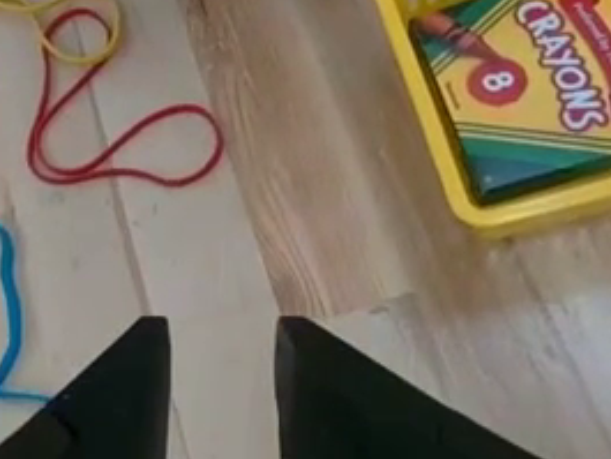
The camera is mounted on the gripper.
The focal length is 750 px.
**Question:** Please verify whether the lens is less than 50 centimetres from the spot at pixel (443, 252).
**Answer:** Yes

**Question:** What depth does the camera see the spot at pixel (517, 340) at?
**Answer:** Around 25.1 centimetres

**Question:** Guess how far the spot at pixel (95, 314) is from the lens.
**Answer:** Around 26.6 centimetres

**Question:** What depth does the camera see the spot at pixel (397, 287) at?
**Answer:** Around 26.0 centimetres

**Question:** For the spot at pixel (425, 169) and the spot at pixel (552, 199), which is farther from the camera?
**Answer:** The spot at pixel (425, 169)

